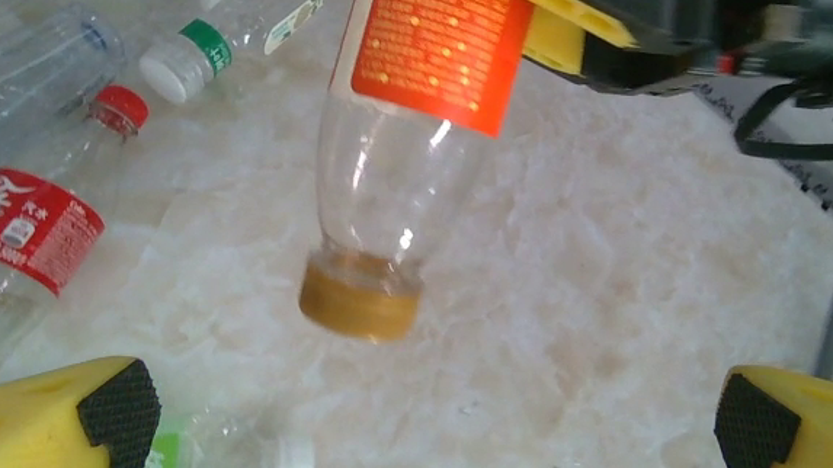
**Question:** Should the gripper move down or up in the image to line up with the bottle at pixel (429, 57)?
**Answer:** up

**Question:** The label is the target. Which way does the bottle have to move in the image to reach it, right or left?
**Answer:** left

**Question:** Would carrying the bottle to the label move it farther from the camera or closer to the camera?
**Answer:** farther

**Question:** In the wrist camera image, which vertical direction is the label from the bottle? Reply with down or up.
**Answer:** down

